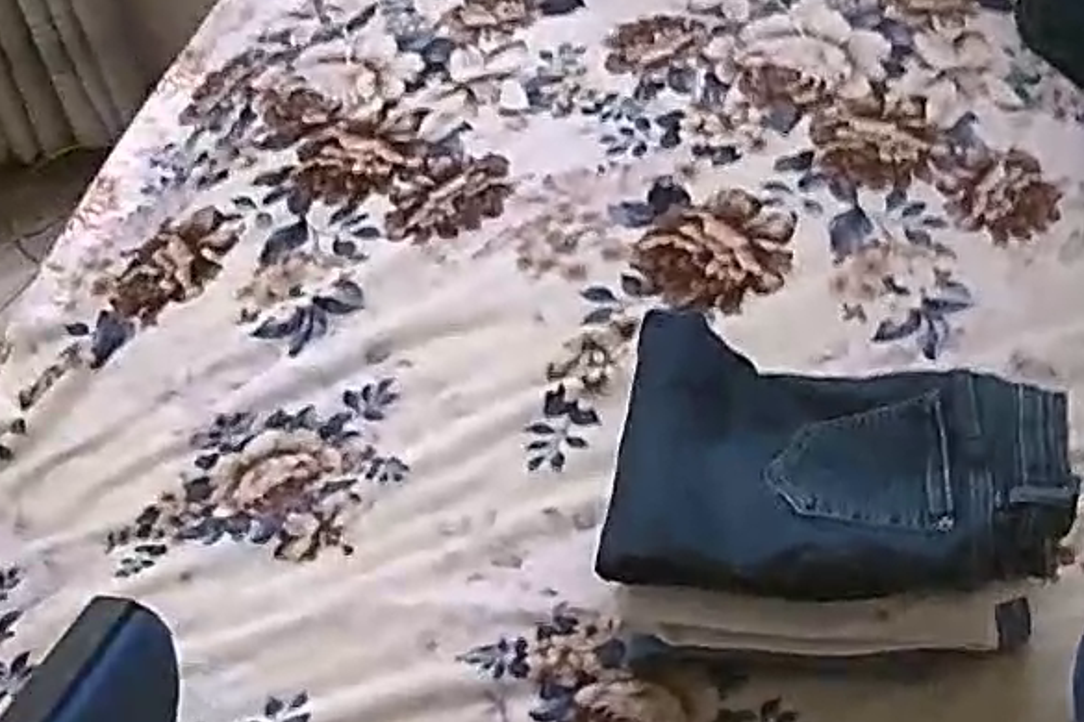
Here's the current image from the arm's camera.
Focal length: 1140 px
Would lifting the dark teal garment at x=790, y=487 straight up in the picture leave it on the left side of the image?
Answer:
No
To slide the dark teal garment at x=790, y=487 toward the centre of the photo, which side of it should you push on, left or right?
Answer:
Right
